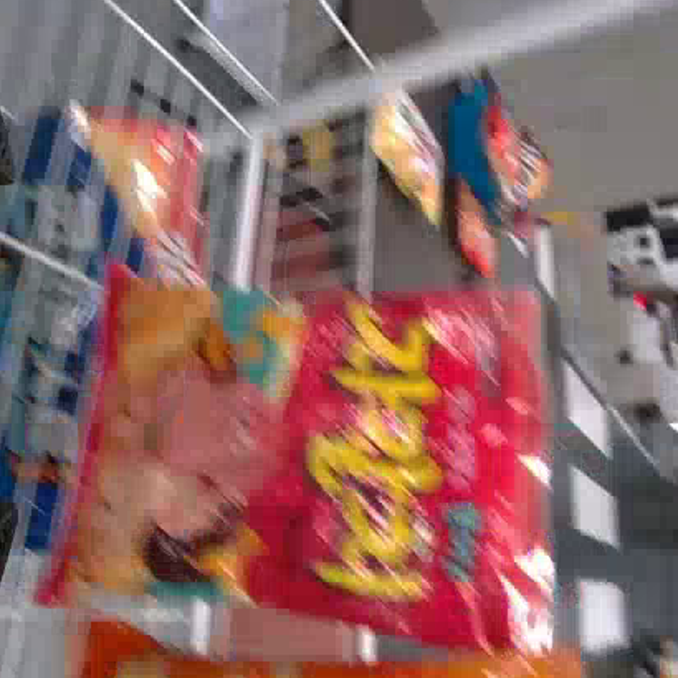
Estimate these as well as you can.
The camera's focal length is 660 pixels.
**How wide must the gripper open to fit around the red snack bag at <397, 525> in inches?**
4.7

**the depth at the red snack bag at <397, 525> in inches?**
10.5

